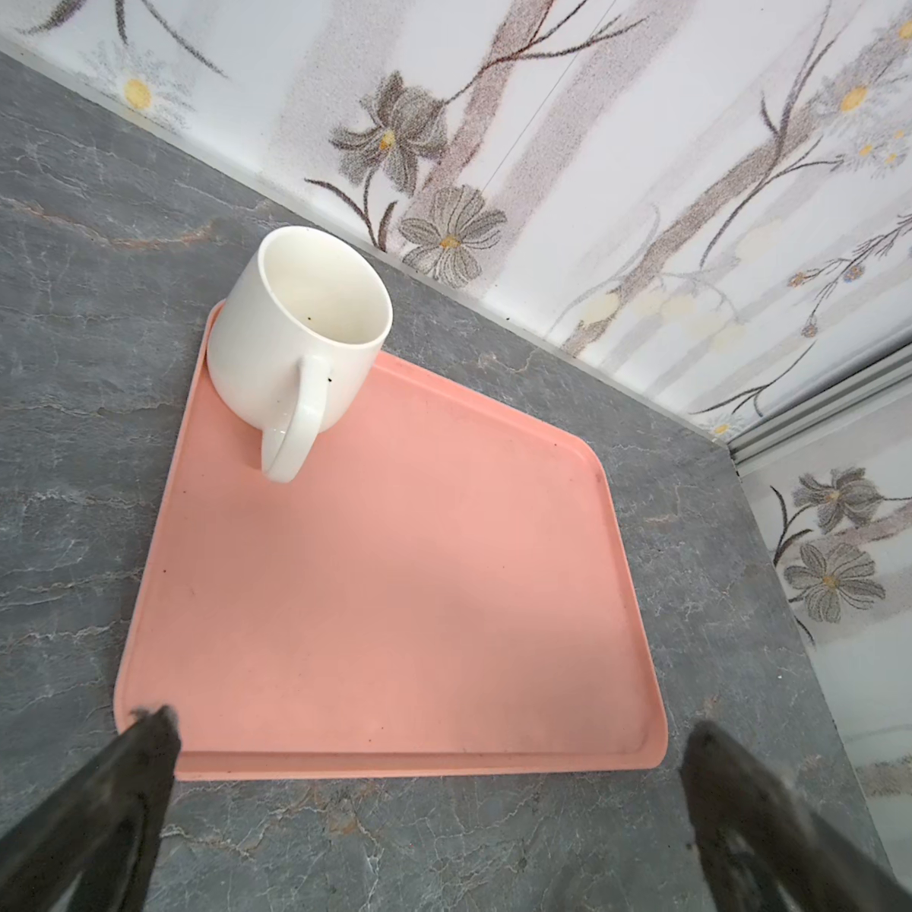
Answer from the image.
With 12 o'clock as straight ahead, which is closer to the direction of the plain white ceramic mug for a viewer at the camera looking where it looks: 9 o'clock or 3 o'clock? Return JSON. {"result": "9 o'clock"}
If we cropped this photo down to only its right half, would the plain white ceramic mug still be in it? Return JSON. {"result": "no"}
